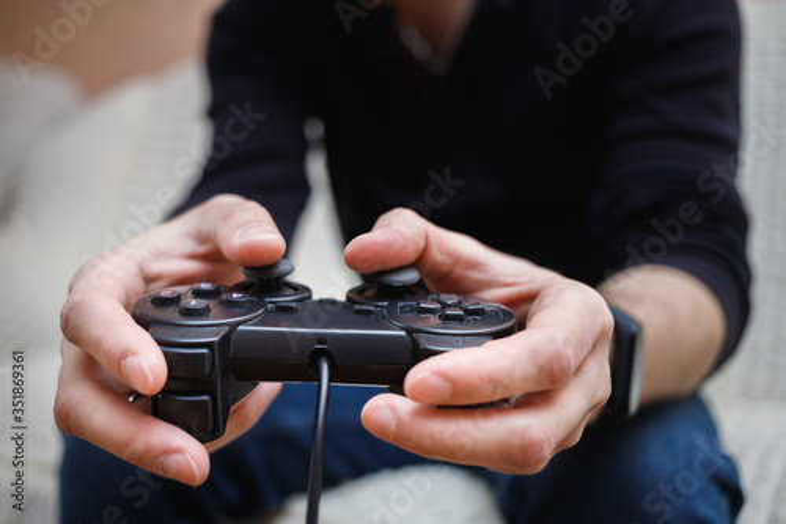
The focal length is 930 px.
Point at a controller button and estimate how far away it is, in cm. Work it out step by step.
Position in the image: (187, 413)
Edge pixels: (157, 402), (213, 420)
Size in pixels = √((213 - 157)² + (420 - 402)²) = 59 px
Real size ≈ 2.3 cm
Distance from the camera = focal length × real size / size in pixels = 930 × 2.3 / 59 = 36.3 cm
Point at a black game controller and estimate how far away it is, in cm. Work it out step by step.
Position in the image: (301, 335)
Edge pixels: (162, 351), (511, 313)
Size in pixels = √((511 - 162)² + (351 - 313)²) = 351 px
Real size ≈ 14.1 cm
Distance from the camera = focal length × real size / size in pixels = 930 × 14.1 / 351 = 37.4 cm
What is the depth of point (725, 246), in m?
0.541
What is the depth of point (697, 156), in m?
0.554
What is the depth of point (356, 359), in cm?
37.6
